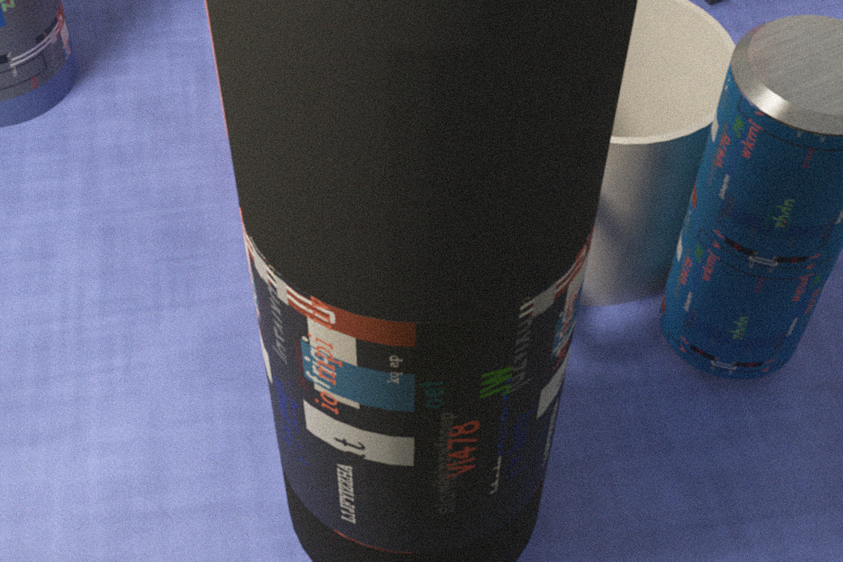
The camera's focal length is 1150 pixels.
Depth estimate for the surface at (x=561, y=468), please. Measure in millimeters.

409 mm.

How far away from the viewer does the can seen at (x=762, y=205) sit in millimeters?

359 mm.

Depth estimate for the surface at (x=320, y=335), please. Measure in millimeters.

269 mm.

Which one is more distant from the lens: the surface at (x=607, y=301) or the surface at (x=392, y=369)?

The surface at (x=607, y=301).

Depth-wise, the surface at (x=665, y=274) or the surface at (x=335, y=109): which comes first?

The surface at (x=335, y=109).

How far are the surface at (x=392, y=369) and the can seen at (x=762, y=205) from each other in millimeters?

150 mm.

